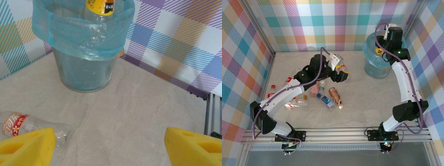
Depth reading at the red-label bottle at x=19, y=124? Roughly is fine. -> About 13 inches.
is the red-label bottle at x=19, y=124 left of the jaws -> Yes.
